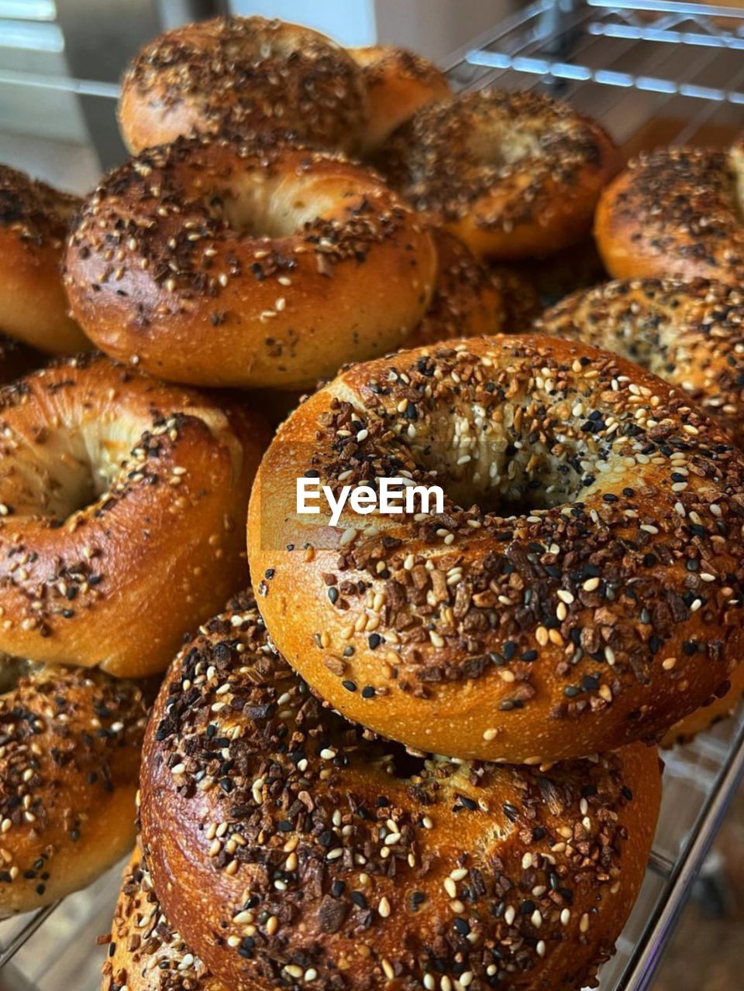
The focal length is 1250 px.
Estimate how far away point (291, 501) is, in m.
0.29
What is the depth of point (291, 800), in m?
0.28
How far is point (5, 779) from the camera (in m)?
0.33
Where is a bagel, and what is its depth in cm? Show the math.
Location: (247, 264)
Endpoints: (66, 261), (435, 269)
Apparent span = √((435 - 66)² + (269 - 261)²) = 369 px
True span ≈ 10.3 cm
Distance = focal length · true span / apparent span = 1250 · 10.3 / 369 = 34.9 cm
